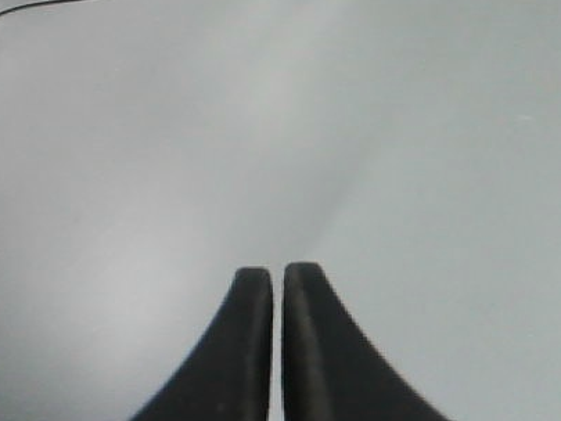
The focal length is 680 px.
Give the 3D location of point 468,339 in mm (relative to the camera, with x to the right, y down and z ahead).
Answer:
(346, 236, 1292)

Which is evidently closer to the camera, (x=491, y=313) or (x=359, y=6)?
(x=491, y=313)

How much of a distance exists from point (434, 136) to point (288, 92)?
366mm

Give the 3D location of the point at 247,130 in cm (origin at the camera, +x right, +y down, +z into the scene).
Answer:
(-7.7, -18.4, 156.0)

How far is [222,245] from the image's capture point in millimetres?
1370

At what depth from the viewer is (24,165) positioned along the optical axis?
4.769 ft

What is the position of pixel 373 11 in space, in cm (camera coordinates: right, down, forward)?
(26.9, -57.4, 192.4)

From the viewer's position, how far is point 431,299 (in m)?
1.332

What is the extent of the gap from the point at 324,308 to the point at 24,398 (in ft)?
3.804

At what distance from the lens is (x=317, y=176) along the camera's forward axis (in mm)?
1501

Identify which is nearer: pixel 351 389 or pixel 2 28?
pixel 351 389

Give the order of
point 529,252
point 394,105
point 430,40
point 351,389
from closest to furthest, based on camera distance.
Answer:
point 351,389, point 529,252, point 394,105, point 430,40

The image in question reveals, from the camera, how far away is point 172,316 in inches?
50.27

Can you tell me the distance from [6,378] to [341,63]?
42.53 inches

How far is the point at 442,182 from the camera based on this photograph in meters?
1.513

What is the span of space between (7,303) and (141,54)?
0.732 m

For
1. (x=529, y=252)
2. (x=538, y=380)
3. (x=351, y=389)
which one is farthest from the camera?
(x=529, y=252)

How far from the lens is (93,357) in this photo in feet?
3.909

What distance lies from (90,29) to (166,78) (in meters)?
0.273

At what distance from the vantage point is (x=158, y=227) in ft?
4.548

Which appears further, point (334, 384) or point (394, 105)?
point (394, 105)

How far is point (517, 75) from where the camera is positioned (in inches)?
70.17

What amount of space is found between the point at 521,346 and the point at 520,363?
0.111 feet
